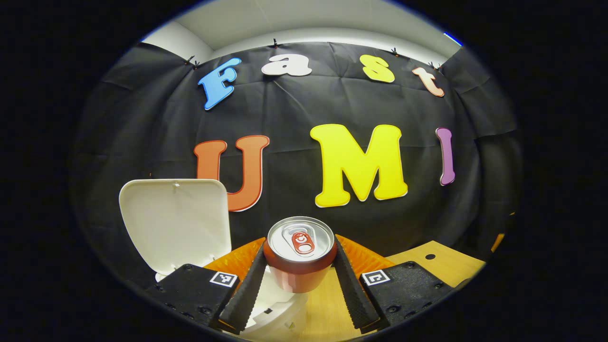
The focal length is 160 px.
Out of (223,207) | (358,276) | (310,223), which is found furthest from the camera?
(223,207)

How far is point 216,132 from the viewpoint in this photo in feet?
1.637

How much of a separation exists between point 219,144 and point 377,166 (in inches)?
22.65

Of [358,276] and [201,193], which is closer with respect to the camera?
[358,276]

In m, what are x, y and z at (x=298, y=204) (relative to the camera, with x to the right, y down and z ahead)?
(-0.018, 0.112, 0.474)

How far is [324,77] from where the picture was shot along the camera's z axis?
55.2cm

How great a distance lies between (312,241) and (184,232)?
202 millimetres

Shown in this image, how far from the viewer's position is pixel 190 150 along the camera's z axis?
18.70 inches

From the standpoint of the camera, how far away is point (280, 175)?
1.576ft

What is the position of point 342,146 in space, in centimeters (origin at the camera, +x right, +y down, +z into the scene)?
(12.8, -10.5, 48.9)

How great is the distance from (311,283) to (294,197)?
36.4 centimetres

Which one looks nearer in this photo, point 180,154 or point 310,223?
point 310,223

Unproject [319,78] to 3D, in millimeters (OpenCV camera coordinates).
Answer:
(70, -483, 550)

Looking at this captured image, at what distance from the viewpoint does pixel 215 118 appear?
1.673 feet

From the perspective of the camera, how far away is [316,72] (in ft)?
1.828

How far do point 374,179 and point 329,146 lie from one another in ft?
0.665

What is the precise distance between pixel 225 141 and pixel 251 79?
0.368m

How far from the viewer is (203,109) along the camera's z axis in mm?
513

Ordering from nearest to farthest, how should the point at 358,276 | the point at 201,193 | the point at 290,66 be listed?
1. the point at 358,276
2. the point at 201,193
3. the point at 290,66

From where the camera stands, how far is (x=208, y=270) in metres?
0.061

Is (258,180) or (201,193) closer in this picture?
(201,193)

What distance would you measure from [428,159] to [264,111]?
27.66 inches

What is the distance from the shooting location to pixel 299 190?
47.8cm
